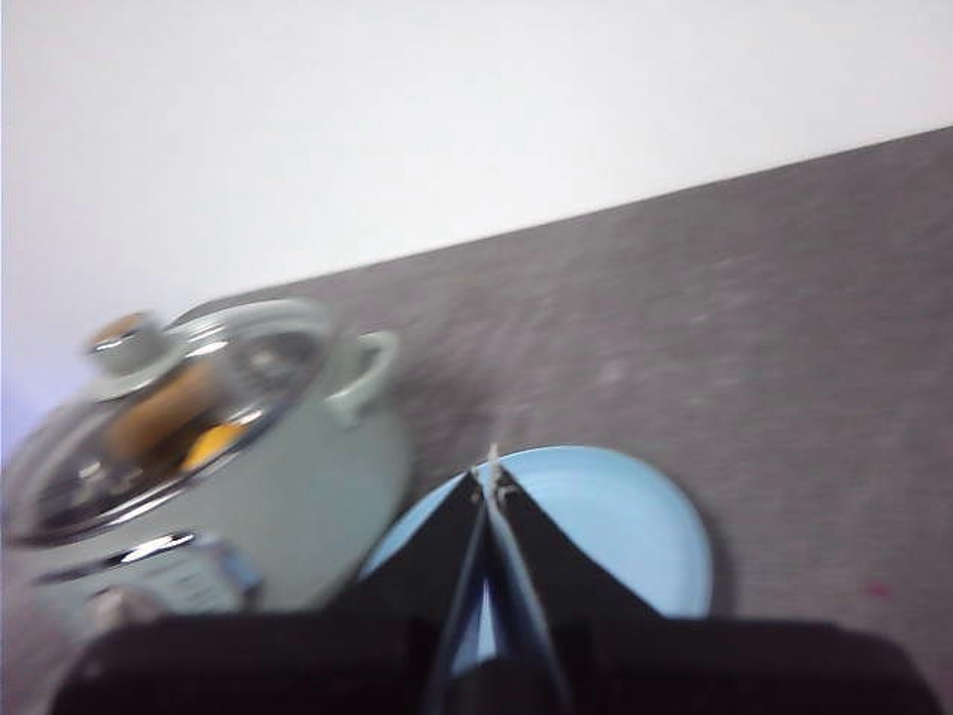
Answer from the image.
Does the plate near <626, 522> lie left or right of the jaws? Tell me briefly.
Answer: The plate near <626, 522> is positioned to the gripper's right.
How far must the end effector move forward until its tips are level with the plate near <626, 522>? Use a full sentence.
Answer: For the fingertips to be even with the plate near <626, 522>, the arm must advance 20.8 cm.
In camera terms, does the TCP go up or down to point at the plate near <626, 522>? Use a full sentence.
Answer: For pointing at the plate near <626, 522>, the required shift in the wrist image is down.
